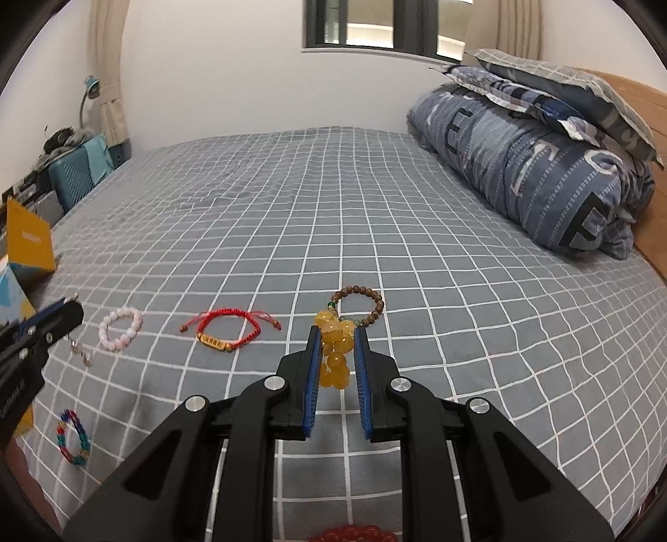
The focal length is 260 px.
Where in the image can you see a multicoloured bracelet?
(74, 437)

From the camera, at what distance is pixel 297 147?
2.770 ft

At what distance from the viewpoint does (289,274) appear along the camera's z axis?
1.061ft

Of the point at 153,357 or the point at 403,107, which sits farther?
the point at 403,107

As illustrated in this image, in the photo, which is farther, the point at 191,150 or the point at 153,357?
the point at 191,150

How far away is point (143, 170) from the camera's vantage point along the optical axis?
0.77 metres

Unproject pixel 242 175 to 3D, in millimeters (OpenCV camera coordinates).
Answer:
(-292, -286, 684)

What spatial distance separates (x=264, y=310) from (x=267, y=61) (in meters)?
1.07

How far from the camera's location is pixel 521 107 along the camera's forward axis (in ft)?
1.26

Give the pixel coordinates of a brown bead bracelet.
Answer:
[359,307]

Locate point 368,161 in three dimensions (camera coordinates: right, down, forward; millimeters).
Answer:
(86, -351, 761)

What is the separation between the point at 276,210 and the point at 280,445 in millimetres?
440

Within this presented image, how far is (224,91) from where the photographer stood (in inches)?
32.80

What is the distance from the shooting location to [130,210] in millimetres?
534

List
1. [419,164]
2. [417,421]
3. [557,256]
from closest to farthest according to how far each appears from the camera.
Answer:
[417,421] → [557,256] → [419,164]

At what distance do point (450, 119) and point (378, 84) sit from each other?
42.9 cm

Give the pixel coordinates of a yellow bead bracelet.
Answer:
[334, 350]

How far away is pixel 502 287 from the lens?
298 millimetres

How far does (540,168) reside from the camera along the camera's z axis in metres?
0.35

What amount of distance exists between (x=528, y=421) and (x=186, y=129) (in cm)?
142.4
